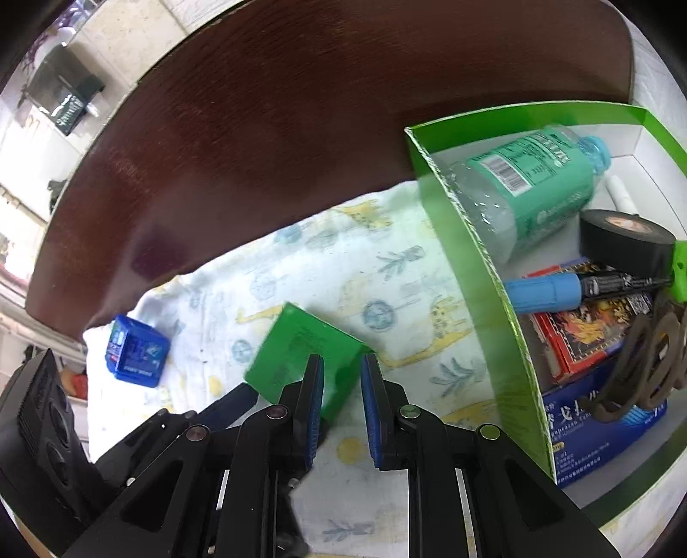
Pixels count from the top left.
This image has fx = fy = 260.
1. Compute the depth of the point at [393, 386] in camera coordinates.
Around 9 centimeters.
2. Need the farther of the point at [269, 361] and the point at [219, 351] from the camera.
The point at [219, 351] is further away.
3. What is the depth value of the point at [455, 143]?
I'd say 12 centimeters.
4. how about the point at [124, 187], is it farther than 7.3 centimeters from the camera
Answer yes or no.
Yes
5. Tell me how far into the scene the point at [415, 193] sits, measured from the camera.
About 16 centimeters.
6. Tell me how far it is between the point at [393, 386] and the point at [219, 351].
Around 14 centimeters.
